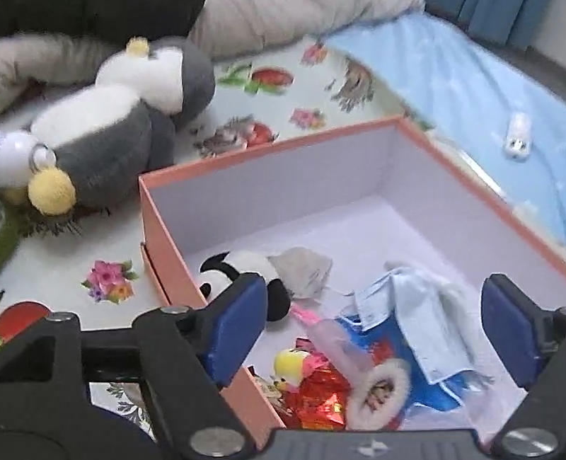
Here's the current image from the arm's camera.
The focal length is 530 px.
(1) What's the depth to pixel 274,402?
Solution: About 41.7 centimetres
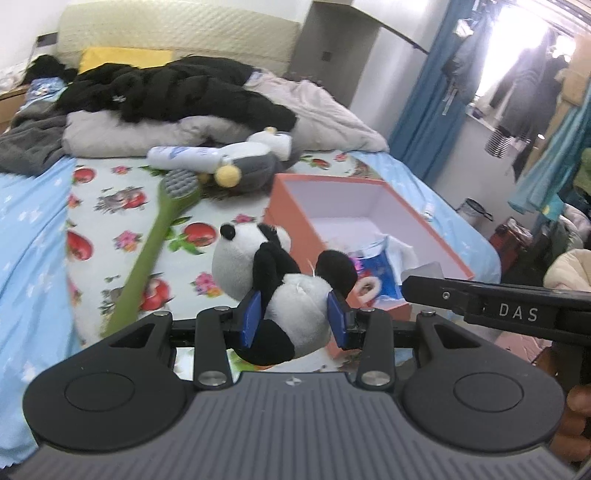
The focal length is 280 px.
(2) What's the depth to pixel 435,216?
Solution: About 89.1 centimetres
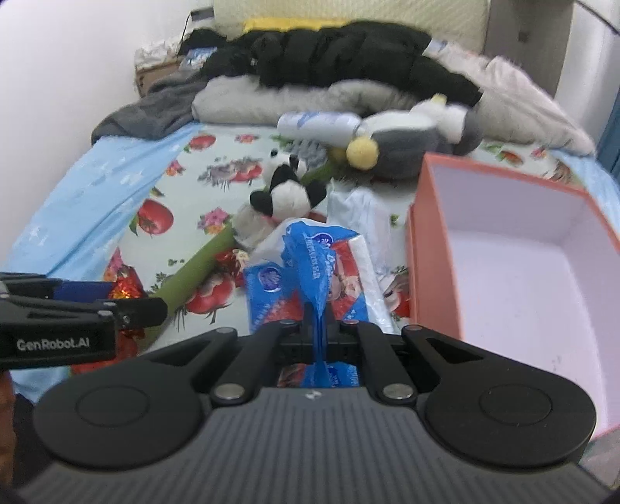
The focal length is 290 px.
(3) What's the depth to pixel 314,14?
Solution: About 139.1 centimetres
